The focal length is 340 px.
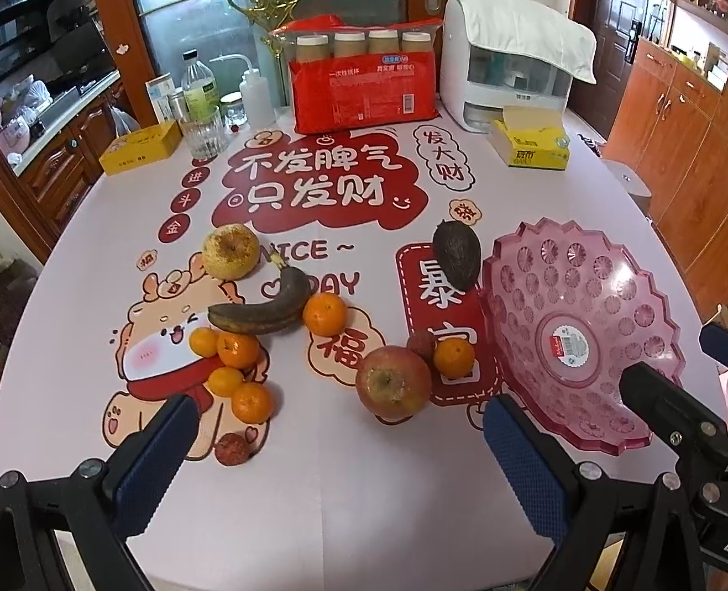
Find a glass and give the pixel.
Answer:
(204,114)

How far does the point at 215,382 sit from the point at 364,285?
0.196 meters

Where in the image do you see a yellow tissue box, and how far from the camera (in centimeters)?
(533, 144), 50.6 centimeters

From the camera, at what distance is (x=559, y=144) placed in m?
0.504

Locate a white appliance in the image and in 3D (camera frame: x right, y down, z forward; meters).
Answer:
(511, 73), at (0.278, -0.404, 0.482)

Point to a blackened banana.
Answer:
(265,307)

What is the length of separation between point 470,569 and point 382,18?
0.919 m

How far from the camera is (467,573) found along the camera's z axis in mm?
217

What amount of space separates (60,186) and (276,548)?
167.3 cm

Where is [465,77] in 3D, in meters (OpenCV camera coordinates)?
(0.192, -0.392, 0.505)

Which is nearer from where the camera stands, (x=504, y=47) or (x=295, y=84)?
(x=504, y=47)

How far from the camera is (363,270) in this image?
15.98 inches

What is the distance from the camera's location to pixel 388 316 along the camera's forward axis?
1.209ft

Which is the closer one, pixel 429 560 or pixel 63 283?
pixel 429 560

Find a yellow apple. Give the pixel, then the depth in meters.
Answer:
(231,251), 0.364 meters

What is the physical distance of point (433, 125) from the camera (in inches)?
24.34

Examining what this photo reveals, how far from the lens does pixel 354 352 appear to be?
34.5 centimetres

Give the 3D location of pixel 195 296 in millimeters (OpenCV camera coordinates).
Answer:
(-207, 1, 384)

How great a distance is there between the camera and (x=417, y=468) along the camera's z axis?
10.93 inches

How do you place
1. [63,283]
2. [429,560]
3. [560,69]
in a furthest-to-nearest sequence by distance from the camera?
[560,69] > [63,283] > [429,560]

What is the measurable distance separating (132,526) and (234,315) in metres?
0.249

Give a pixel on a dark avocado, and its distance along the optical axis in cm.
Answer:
(456, 254), 36.3 cm

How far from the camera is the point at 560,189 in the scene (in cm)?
51.2
